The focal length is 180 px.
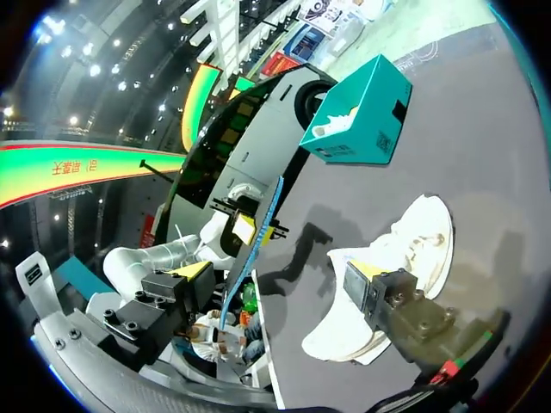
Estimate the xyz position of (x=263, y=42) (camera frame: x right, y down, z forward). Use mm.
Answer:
(-567, -6139, 5235)

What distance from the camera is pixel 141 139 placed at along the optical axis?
4795mm

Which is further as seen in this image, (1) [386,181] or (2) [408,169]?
(1) [386,181]

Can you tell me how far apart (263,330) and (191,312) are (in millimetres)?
604

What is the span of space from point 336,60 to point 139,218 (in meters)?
8.78

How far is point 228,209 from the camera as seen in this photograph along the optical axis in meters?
0.28

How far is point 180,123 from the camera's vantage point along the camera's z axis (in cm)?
532.8

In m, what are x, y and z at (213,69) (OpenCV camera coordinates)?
(-2.283, -4.646, 5.079)

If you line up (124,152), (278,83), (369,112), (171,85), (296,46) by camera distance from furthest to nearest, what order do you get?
(296,46)
(171,85)
(124,152)
(278,83)
(369,112)

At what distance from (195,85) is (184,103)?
755mm

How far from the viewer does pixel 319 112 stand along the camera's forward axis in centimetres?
68.6

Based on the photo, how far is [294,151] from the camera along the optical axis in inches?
104.28

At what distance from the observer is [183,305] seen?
2.60 inches

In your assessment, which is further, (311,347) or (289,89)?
(289,89)

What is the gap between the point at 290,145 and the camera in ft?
8.58

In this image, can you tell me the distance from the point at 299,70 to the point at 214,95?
4.29 meters

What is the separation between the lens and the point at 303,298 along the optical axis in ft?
1.44

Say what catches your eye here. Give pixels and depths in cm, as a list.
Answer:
- insole (256,245): 18.1 cm
- shoe (422,233): 17.3 cm
- teal shoebox (366,116): 34.6 cm
